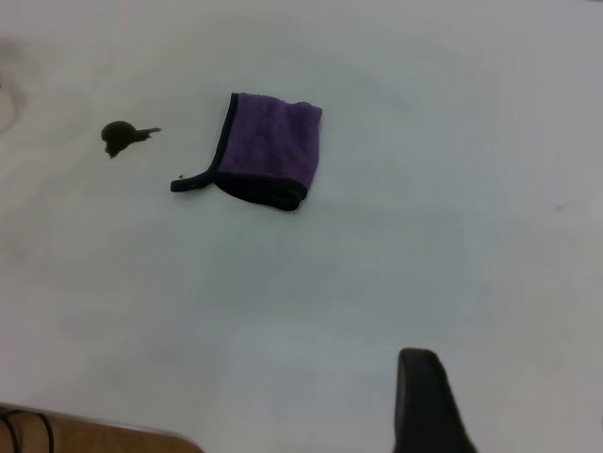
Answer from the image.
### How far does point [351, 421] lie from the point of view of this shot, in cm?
46.2 centimetres

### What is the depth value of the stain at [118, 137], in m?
0.607 metres

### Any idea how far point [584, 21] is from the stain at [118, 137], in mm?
541 millimetres

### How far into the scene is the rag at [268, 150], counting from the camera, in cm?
57.4 centimetres

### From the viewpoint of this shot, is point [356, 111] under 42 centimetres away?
no

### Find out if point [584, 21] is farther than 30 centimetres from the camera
yes

